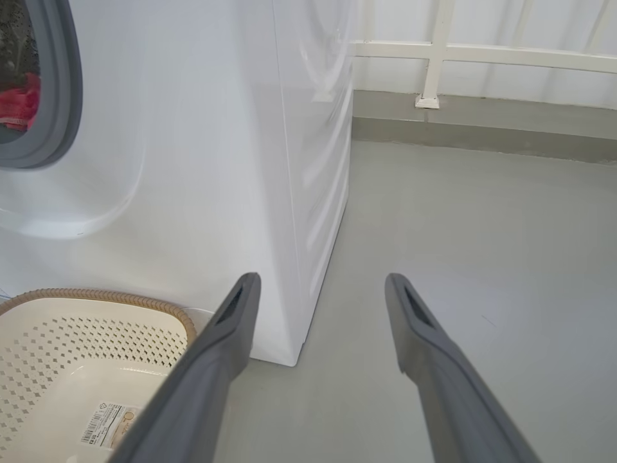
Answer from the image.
1. Need to know if the spot at (513, 406) is further from the camera than the spot at (187, 250). Answer yes or no.
yes
2. What is the depth separation between the spot at (561, 209) and the spot at (473, 113), the farther of the two? [millimetres] Number only.
226
3. Can you tell me whether the spot at (232, 134) or the spot at (320, 158) is closer to the camera?
spot at (232, 134)
4. Depth estimate for the spot at (478, 125), please. [millimetres] Number only.
816
5. Distance from the spot at (320, 158) to the spot at (561, 209)? [millimetres] Number only.
592
6. Measure how far the spot at (187, 250) and the spot at (513, 406) are from each other. [millimetres] Number only.
424
